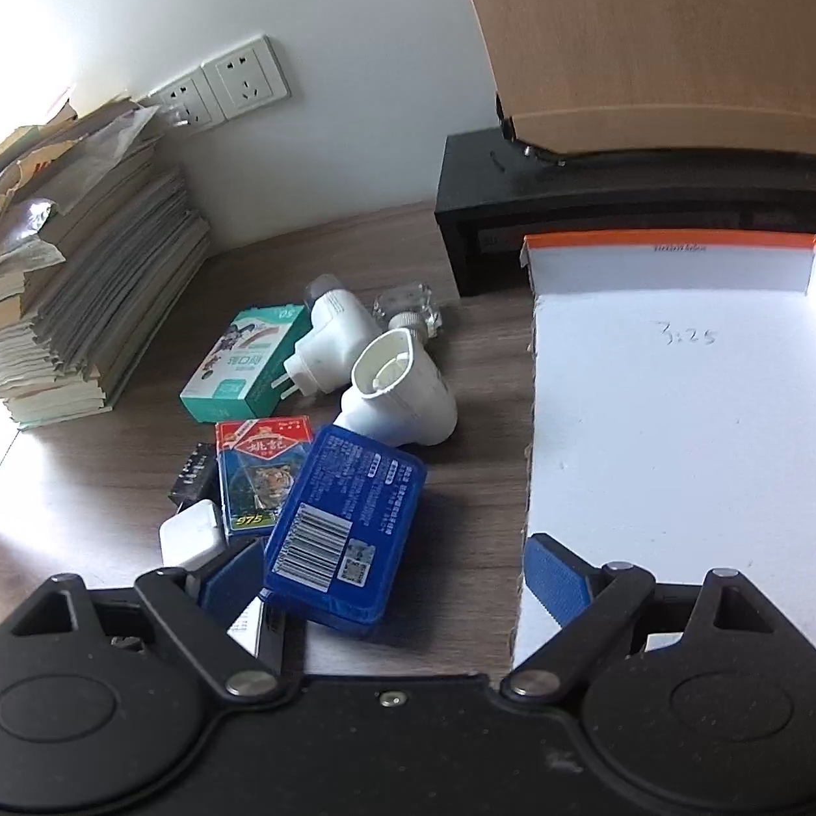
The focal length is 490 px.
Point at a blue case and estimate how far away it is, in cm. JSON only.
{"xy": [344, 521], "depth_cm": 20.9}
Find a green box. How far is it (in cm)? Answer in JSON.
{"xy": [229, 385], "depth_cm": 32.8}
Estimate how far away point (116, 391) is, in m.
0.442
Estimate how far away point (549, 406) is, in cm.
26.4
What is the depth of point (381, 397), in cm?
23.9
